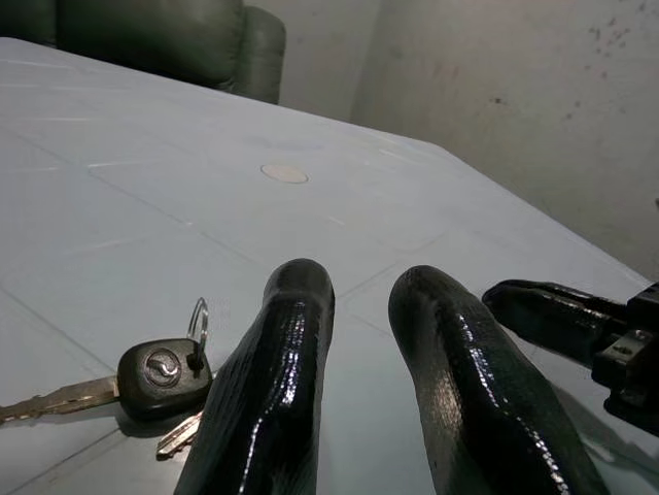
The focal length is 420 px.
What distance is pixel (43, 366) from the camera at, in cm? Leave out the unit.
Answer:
15.6
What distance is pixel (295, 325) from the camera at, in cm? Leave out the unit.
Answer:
7.0
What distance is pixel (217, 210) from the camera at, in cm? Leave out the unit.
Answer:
31.5
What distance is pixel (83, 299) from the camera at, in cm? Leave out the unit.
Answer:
19.3
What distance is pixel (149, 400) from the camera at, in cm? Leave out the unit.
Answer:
14.7
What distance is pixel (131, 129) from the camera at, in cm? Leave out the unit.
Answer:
42.5
